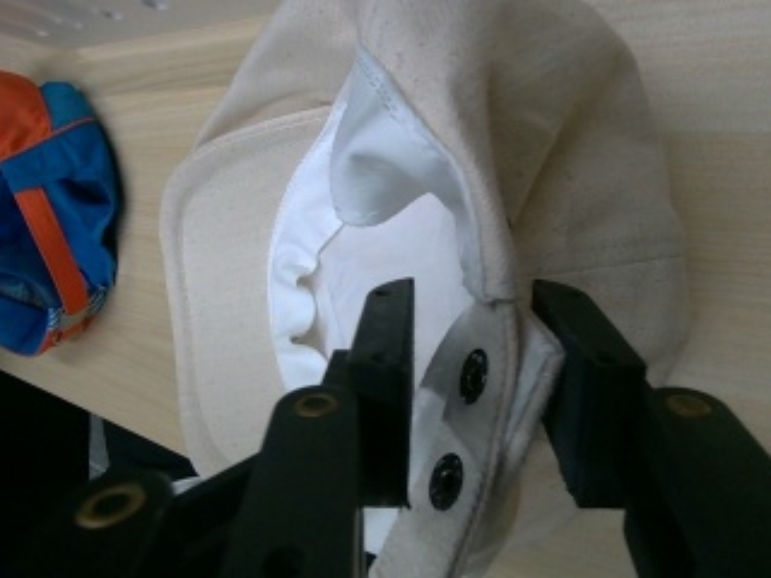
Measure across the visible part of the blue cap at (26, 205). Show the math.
Actual size ≈ 17.2 cm
Endpoints: (7, 72), (47, 351)
Apparent size = √((47 - 7)² + (351 - 72)²) = 282 px
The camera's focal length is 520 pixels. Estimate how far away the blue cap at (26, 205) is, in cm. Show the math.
Depth = focal length · actual size / apparent size = 520 · 17.2 / 282 = 31.7 cm
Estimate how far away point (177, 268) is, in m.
0.262
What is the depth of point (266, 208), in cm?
24.6
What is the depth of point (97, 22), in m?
0.277
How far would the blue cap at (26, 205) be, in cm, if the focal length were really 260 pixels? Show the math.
Depth = focal length · actual size / apparent size = 260 · 17.2 / 282 = 15.9 cm
